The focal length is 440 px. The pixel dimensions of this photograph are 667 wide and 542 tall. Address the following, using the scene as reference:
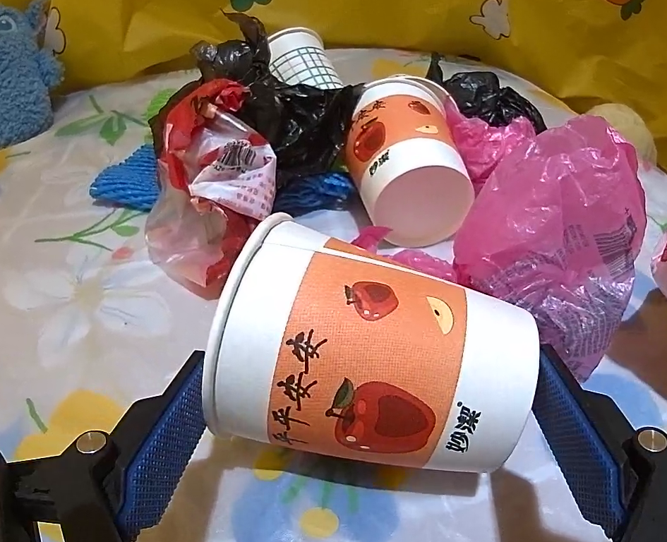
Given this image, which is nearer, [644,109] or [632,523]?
[632,523]

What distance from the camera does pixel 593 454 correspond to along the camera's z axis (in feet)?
0.225

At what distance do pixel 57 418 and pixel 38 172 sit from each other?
0.237 metres

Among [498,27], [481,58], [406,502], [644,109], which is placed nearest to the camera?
[406,502]

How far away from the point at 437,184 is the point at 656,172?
0.285 meters

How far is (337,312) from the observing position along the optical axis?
100 millimetres

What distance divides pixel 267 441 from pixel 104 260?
153 millimetres

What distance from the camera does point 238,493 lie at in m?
0.120

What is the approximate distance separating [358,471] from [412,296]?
0.209ft

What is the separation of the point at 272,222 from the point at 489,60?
506mm

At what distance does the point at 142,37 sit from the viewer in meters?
0.375

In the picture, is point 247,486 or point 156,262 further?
point 156,262

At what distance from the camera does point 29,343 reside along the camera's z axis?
6.30 inches

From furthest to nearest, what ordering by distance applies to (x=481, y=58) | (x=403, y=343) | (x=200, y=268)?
(x=481, y=58) > (x=200, y=268) > (x=403, y=343)

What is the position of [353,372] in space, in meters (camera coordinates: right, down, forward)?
(0.004, 0.023, 0.097)

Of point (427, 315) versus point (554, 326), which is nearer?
point (427, 315)

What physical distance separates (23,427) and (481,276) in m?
0.181

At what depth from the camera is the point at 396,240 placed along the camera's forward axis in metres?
0.217

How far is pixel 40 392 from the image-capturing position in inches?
5.56

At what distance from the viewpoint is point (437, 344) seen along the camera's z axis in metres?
0.099

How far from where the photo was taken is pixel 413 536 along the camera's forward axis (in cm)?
11.1

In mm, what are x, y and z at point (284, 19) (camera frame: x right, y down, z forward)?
(-65, -303, 458)

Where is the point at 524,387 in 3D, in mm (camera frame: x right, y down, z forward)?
(47, 30, 97)
